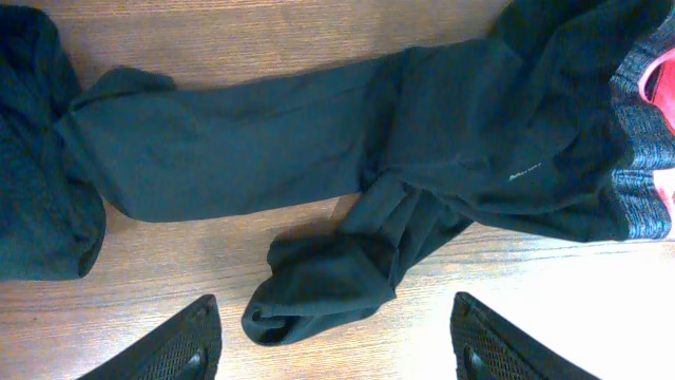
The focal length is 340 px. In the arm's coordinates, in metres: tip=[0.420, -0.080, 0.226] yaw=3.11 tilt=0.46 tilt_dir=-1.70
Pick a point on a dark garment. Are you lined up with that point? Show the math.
Dark garment: at (53, 215)
Spot straight below the gripper: (324, 225)
Offset right in the picture ~ -0.213 m
Offset up in the picture ~ 0.010 m
Picture right, in the arm's axes = (cos(yaw), sin(yaw)) = (cos(3.11), sin(3.11)) = (-1.000, 0.032)
Picture up, in the arm's axes = (-sin(yaw), cos(yaw)) = (-0.032, -1.000)
Move = offset right * picture right + offset up * picture up = -0.213 * (-1.000, 0.032) + 0.010 * (-0.032, -1.000) = (0.213, -0.017) m
Goal = tip + move = (0.420, -0.080) + (0.213, -0.017) = (0.633, -0.097) m
Distance to move = sqrt(0.213**2 + (-0.017)**2) = 0.214 m
Lined up (within 0.02 m)? 0.214 >= 0.02, so no
